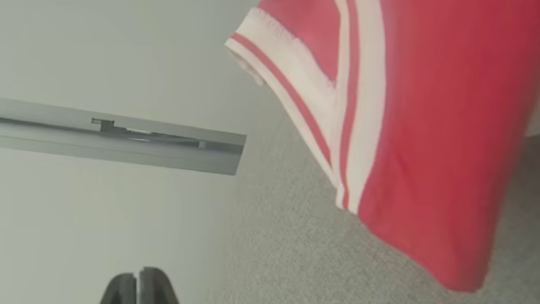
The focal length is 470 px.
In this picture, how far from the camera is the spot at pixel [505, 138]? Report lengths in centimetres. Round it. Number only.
15
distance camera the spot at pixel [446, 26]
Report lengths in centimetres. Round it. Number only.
17
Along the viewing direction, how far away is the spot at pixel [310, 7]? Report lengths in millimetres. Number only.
237
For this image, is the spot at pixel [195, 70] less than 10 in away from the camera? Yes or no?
no
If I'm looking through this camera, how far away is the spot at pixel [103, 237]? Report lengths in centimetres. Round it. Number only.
75
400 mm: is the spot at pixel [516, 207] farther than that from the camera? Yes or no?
no
